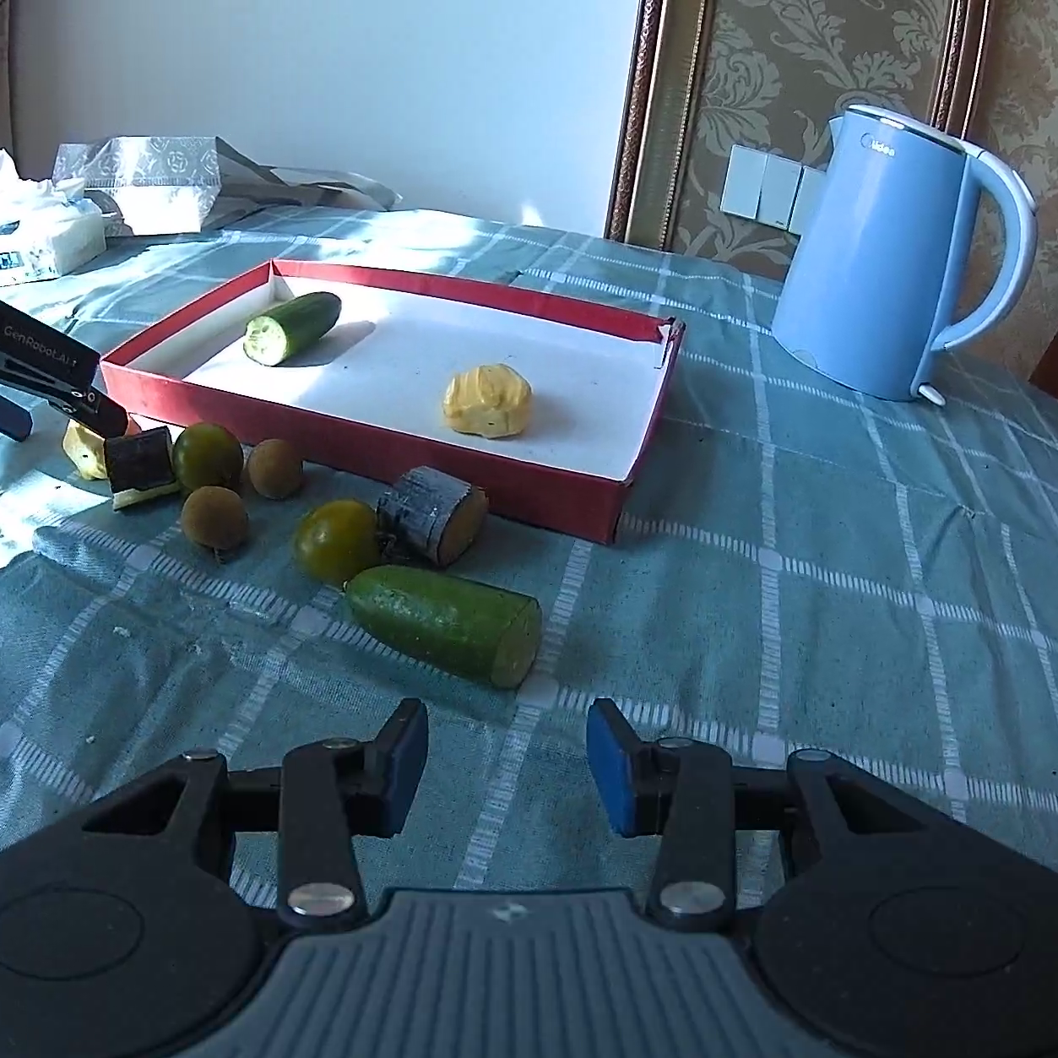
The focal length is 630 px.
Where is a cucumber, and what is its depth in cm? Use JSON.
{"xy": [478, 631], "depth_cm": 20.4}
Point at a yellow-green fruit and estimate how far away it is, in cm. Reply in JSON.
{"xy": [337, 535], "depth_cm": 23.3}
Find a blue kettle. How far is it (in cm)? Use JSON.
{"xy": [867, 302], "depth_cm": 40.6}
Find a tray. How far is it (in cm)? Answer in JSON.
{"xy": [360, 398], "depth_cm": 34.5}
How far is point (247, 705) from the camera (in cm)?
20.3
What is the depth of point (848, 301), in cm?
41.5
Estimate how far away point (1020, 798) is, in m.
0.191
